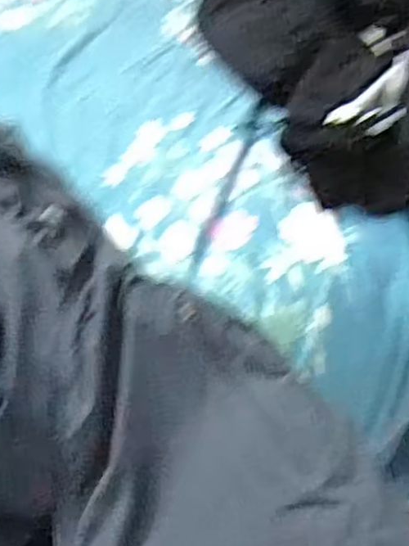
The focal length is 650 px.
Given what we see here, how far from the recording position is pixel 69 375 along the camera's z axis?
1.660 feet

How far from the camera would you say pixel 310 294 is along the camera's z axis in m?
0.57

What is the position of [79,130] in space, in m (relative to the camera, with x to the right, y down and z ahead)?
(-0.150, -0.170, 0.772)

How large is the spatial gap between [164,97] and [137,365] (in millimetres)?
423

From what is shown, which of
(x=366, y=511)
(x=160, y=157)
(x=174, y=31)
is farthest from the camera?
(x=174, y=31)

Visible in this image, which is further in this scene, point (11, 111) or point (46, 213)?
point (11, 111)

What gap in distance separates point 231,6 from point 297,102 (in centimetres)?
24.7

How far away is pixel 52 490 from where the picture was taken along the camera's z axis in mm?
476

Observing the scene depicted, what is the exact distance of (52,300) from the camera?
1.790 ft

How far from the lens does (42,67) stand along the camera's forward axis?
2.971 ft

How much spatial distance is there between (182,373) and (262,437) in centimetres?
7.9

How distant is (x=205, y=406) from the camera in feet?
1.62

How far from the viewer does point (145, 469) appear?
1.562 feet

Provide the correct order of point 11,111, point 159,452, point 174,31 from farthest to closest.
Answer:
point 174,31 → point 11,111 → point 159,452

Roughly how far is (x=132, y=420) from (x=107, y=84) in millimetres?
523

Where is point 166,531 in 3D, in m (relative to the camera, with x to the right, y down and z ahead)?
(-0.027, 0.185, 0.457)

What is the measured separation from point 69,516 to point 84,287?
0.19 m

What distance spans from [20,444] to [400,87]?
477 mm

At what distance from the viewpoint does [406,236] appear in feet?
1.97

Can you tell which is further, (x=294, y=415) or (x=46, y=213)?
(x=46, y=213)

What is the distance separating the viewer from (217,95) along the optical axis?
0.79 metres

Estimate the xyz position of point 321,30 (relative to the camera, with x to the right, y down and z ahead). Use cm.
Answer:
(12.2, -25.5, 70.2)

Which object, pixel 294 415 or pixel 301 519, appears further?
pixel 294 415
